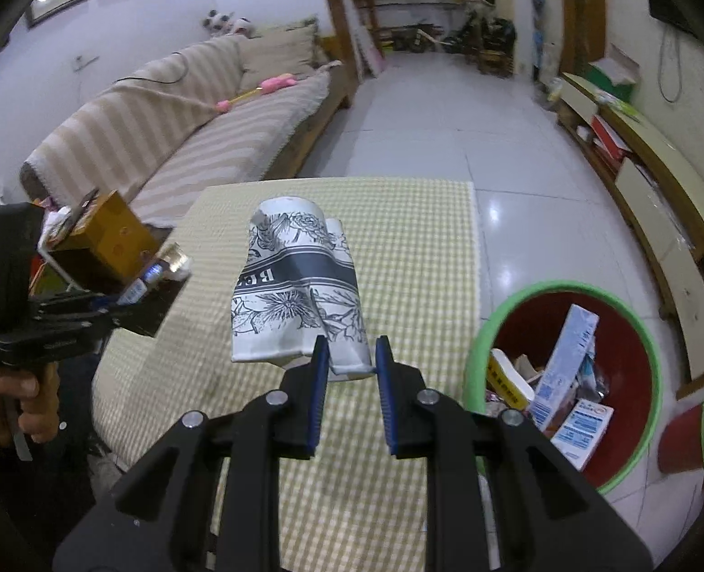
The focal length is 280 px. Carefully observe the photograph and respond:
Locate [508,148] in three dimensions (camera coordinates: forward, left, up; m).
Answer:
(1.176, -0.828, 0.717)

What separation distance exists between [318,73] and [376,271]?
1.505 metres

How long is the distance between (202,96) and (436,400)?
5.219 ft

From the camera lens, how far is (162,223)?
588 mm

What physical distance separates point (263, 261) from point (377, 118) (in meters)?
1.802

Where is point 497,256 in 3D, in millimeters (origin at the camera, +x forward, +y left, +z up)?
(831, -479, 94)

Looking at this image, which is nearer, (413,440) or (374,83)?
(413,440)

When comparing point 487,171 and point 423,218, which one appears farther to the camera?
point 487,171

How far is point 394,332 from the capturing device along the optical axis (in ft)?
0.920

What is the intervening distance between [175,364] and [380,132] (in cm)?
154.5

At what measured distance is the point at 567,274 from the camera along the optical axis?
2.408ft

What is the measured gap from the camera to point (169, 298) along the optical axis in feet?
0.681

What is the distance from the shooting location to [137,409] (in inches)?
10.48

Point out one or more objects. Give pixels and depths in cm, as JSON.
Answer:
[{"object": "striped sofa", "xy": [173, 139], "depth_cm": 93.9}, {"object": "crushed paper cup", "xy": [294, 289], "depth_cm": 12.3}]

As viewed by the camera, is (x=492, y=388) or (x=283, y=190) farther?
(x=283, y=190)

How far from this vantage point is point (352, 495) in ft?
0.641

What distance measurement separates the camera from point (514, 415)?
0.064 m

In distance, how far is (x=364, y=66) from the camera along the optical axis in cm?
216.1
